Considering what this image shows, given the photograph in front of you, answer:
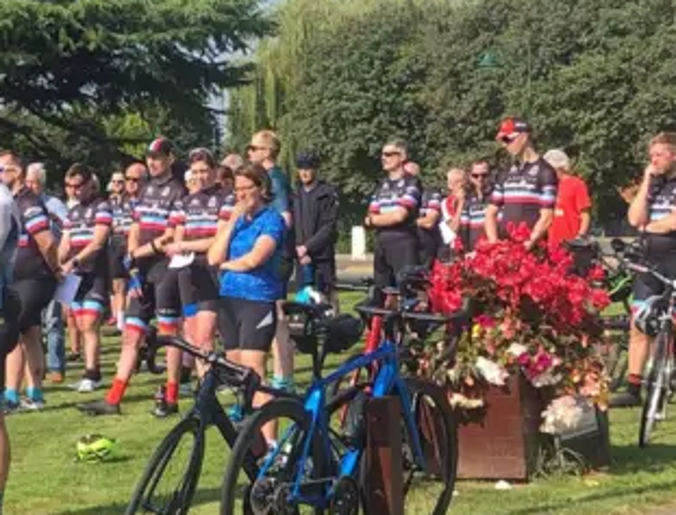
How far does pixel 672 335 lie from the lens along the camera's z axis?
1073 cm

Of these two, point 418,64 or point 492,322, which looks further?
point 418,64

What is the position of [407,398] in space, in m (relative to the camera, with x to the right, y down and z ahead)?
(0.33, 0.67, 7.24)

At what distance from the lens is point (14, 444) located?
34.2ft

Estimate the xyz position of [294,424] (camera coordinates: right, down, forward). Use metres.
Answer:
(-0.18, 0.70, 6.36)

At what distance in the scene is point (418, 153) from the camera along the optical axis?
203 feet

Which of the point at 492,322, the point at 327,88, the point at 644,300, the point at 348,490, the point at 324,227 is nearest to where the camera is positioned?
the point at 348,490

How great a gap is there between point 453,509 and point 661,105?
41.9 meters

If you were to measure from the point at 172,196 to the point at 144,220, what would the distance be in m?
0.48

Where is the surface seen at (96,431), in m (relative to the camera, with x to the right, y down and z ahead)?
(-1.75, 1.26, 11.01)

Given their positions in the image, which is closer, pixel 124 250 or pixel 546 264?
pixel 546 264

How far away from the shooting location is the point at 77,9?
1099 inches

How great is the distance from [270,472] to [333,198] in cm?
776

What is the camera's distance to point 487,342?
865 cm

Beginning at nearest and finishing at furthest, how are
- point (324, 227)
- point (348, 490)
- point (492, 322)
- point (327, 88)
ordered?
point (348, 490), point (492, 322), point (324, 227), point (327, 88)

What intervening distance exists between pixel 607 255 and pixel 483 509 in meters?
5.09

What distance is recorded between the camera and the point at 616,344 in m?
11.9

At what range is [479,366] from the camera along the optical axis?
8.62 m

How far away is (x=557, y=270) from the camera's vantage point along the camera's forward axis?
885 centimetres

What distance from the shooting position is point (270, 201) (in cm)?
928

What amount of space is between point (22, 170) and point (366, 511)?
731 cm

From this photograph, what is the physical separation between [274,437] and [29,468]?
363 centimetres

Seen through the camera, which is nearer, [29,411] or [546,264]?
[546,264]
